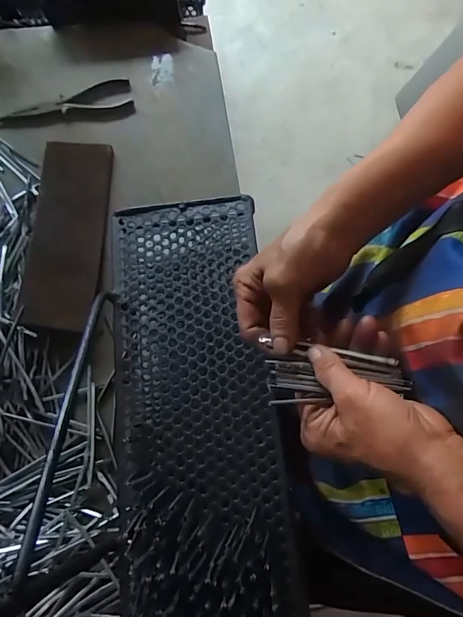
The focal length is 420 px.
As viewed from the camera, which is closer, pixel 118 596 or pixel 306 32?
pixel 118 596

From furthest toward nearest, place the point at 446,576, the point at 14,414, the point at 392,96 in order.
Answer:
1. the point at 392,96
2. the point at 14,414
3. the point at 446,576

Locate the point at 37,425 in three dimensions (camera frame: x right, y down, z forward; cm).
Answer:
(-20.9, 12.6, 44.8)

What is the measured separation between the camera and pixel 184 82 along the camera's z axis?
585 millimetres

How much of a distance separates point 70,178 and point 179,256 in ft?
0.694

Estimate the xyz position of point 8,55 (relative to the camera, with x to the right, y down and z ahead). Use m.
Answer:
(-0.318, -0.361, 0.593)

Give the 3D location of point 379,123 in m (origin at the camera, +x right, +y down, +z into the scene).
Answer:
(0.417, -0.521, 1.173)

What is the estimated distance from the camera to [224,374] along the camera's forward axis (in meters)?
0.384

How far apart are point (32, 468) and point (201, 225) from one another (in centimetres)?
30.9

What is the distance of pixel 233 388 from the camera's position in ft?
1.242

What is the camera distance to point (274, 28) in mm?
1281

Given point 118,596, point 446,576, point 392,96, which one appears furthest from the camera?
point 392,96

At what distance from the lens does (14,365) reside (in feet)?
1.504

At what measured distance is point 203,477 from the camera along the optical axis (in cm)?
35.9

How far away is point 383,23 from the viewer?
1258mm

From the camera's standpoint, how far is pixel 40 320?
458mm

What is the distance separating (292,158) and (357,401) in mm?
1000

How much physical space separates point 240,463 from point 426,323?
19.1 cm

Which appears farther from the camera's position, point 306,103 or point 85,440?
point 306,103

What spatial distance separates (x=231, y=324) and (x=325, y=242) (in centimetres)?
12.8

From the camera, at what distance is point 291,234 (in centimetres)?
31.7

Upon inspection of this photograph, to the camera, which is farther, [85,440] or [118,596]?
[85,440]

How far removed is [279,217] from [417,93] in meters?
0.483
